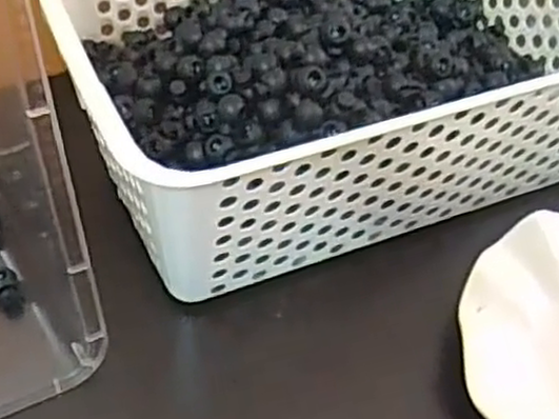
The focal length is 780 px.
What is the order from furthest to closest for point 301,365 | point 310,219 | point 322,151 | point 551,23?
point 551,23
point 301,365
point 310,219
point 322,151

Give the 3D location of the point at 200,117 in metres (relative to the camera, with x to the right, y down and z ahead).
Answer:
(-0.041, -0.047, 0.401)

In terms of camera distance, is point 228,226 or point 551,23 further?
point 551,23

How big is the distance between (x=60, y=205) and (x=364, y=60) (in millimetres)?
203

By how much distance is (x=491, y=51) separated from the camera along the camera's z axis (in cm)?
50.3

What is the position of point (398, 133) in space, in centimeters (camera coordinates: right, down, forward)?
(5.2, -3.4, 34.4)

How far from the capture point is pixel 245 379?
0.41 meters

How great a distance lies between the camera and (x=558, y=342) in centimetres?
39.6

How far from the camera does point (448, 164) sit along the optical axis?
388 millimetres

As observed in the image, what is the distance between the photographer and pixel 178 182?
0.31m

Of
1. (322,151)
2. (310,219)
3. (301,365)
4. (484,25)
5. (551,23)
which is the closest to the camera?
(322,151)

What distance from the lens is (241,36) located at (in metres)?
0.44

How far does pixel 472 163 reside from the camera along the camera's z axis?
0.40m

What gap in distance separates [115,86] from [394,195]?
16.5 centimetres

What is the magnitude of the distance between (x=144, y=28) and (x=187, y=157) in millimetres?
121

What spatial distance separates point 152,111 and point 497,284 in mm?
204

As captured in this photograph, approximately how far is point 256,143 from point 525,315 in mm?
163

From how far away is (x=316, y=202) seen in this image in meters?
0.36

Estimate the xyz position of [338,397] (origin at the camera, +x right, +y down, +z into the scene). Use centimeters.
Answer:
(3.1, 9.8, 40.7)

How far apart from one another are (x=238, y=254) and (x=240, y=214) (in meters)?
0.03

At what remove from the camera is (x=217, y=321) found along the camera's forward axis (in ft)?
1.33
